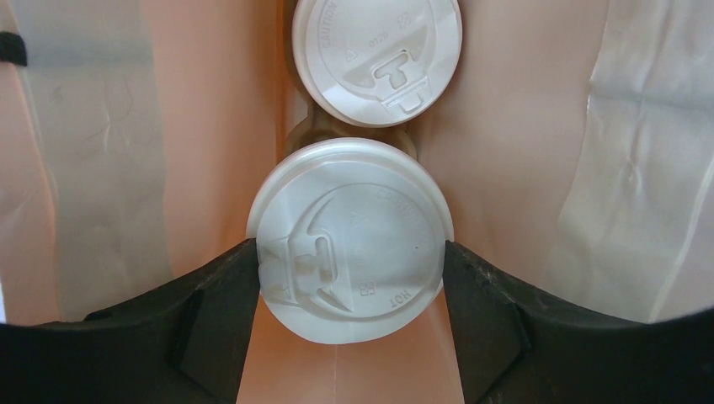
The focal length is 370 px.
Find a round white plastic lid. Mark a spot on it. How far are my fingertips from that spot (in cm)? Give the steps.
Where the fingertips would meet: pixel (350, 247), depth ≈ 14.9 cm
Round white plastic lid: pixel (350, 226), depth ≈ 14.4 cm
Ahead = object depth - fingertip depth = 14.4 - 14.9 = -0.5 cm
Right of the fingertips ≈ 0.0 cm
Down from the fingertips ≈ -0.9 cm
Total distance = √(ahead² + right² + down²) = √((-0.5)² + 0.0² + (-0.9)²) = 1.0 cm
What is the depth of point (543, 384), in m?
0.068
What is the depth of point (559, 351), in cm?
6.2
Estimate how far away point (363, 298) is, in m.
0.152
